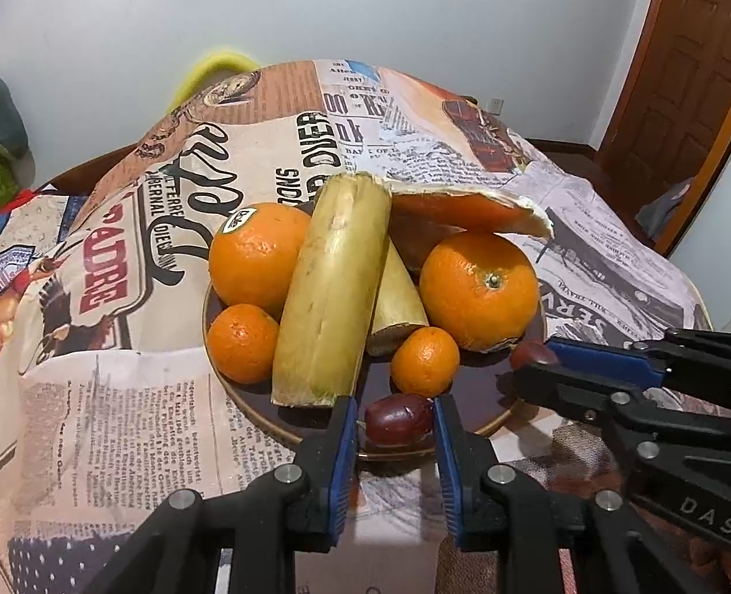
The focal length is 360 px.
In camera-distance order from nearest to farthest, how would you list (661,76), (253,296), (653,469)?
(653,469) < (253,296) < (661,76)

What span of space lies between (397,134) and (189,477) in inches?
16.90

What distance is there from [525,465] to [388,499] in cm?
6.6

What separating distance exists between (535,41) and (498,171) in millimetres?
1568

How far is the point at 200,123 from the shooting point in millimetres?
378

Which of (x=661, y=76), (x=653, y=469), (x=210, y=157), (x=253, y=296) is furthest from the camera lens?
(x=661, y=76)

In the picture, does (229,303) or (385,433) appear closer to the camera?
(385,433)

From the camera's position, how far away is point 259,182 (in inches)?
12.30

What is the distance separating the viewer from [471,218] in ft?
0.539

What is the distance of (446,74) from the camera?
1.342 metres

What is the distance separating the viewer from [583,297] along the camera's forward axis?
0.722 ft

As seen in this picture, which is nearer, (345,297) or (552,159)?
(345,297)

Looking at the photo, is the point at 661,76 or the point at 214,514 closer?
the point at 214,514

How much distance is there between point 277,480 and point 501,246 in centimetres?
14.7

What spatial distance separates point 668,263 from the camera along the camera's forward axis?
0.301 metres

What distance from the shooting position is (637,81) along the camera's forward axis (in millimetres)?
1302

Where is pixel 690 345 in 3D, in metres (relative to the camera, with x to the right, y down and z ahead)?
(0.150, 0.020, 0.113)

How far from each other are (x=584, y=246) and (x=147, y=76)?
1.435 metres

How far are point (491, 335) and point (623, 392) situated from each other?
7.3 centimetres

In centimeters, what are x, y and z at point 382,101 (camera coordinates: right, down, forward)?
(1.9, -29.1, 47.5)

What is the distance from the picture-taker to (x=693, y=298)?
0.264 m

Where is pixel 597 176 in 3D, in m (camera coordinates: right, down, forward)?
(1.367, -0.751, 1.719)

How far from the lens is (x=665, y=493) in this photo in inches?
2.15
